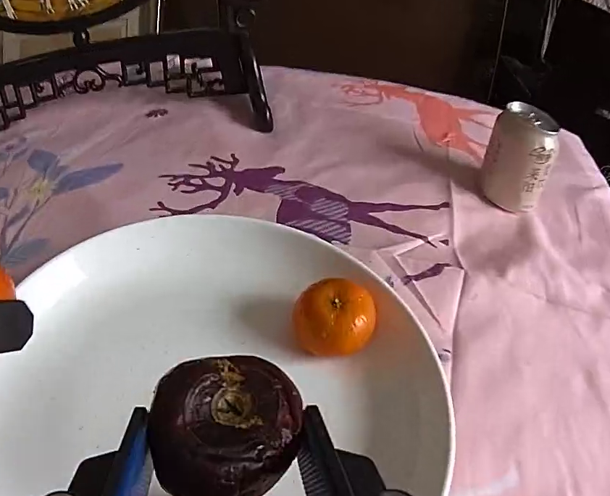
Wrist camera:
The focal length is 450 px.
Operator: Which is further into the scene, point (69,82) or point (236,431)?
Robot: point (69,82)
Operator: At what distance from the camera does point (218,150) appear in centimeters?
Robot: 40.6
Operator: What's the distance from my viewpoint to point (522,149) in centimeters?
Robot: 34.9
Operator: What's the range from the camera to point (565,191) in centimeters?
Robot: 42.6
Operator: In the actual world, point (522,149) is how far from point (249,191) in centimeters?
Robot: 23.9
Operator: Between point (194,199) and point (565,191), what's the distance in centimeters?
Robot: 38.3
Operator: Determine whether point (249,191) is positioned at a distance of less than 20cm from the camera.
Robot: No
